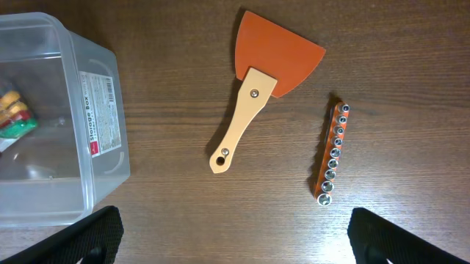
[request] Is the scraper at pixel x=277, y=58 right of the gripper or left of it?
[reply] right
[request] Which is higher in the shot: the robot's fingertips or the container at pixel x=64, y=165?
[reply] the container at pixel x=64, y=165
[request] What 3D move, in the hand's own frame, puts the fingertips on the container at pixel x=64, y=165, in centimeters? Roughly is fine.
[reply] left 23cm, down 10cm, forward 20cm
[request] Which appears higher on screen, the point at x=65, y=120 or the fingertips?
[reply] the point at x=65, y=120
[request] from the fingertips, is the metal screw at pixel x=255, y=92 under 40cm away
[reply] yes
